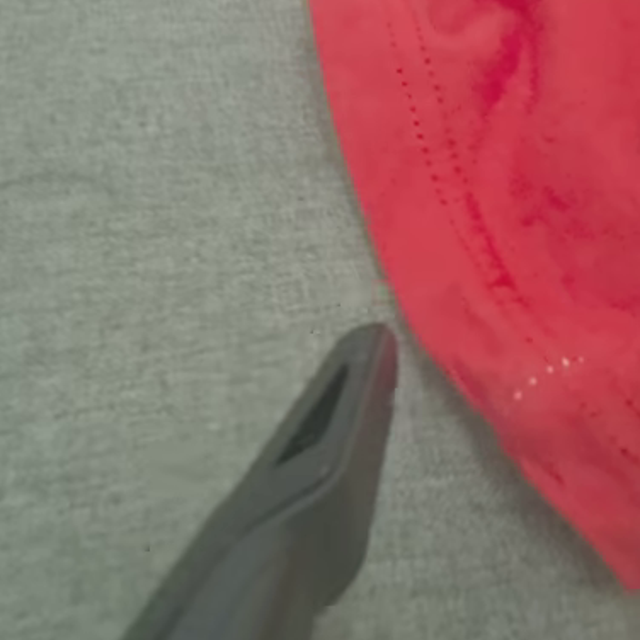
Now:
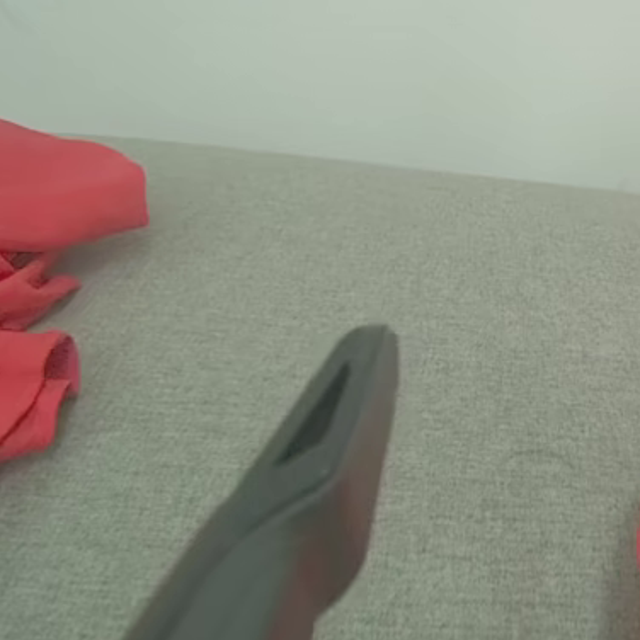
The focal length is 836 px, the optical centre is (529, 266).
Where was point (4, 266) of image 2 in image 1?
out of view
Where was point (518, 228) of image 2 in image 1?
out of view
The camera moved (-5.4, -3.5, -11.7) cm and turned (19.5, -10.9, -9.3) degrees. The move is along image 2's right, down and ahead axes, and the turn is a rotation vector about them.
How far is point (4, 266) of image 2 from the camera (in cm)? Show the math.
Match in image 1: out of view, so can't triangulate
Depth by eye ≈ 28.0 cm
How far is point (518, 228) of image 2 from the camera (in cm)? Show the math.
Match in image 1: out of view, so can't triangulate
Depth by eye ≈ 39.0 cm
